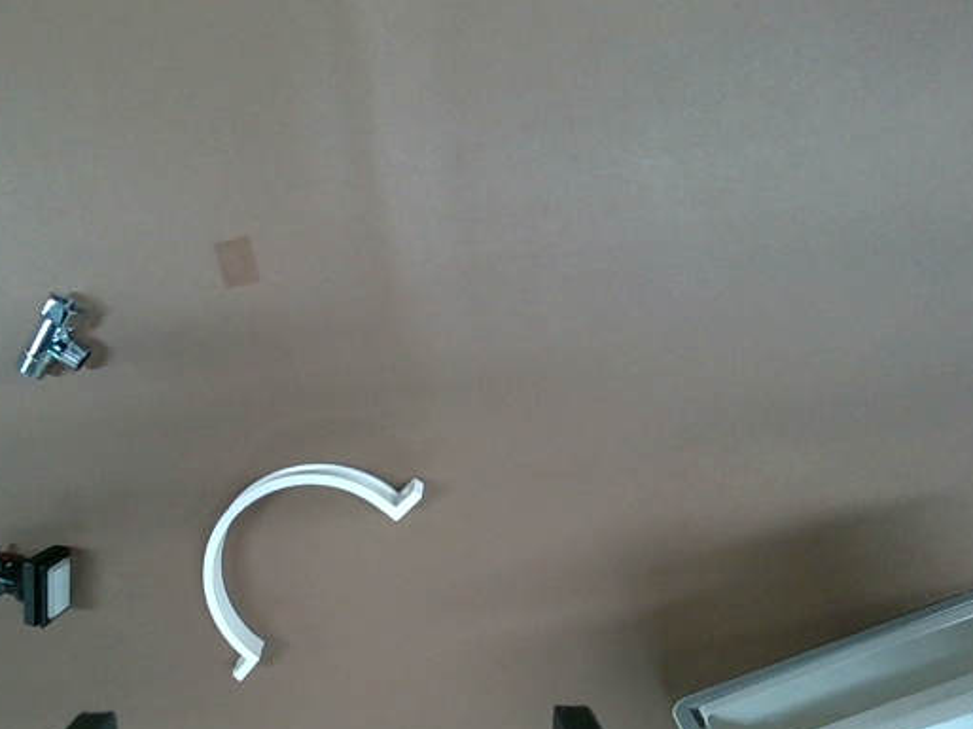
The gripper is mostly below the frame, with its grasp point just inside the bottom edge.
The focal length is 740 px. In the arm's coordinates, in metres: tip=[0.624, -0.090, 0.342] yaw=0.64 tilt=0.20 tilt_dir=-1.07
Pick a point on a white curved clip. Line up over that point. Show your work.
White curved clip: pixel (239, 510)
Spot straight below the gripper: (384, 390)
Error right in the image ≈ -0.101 m
Error up in the image ≈ -0.079 m
Image right, in the arm's axes = (cos(yaw), sin(yaw)) = (cos(0.64), sin(0.64)) = (0.802, 0.597)
Image up, in the arm's axes = (-sin(yaw), cos(yaw)) = (-0.597, 0.802)
Move = error right × image right + error up × image up = -0.101 × (0.802, 0.597) + (-0.079) × (-0.597, 0.802) = (-0.034, -0.124) m
Goal = tip + move = (0.624, -0.090) + (-0.034, -0.124) = (0.590, -0.214) m
Distance to move = √((-0.034)² + (-0.124)²) = 0.129 m
Already lined up (within 0.02 m)? 0.129 ≥ 0.02, so no
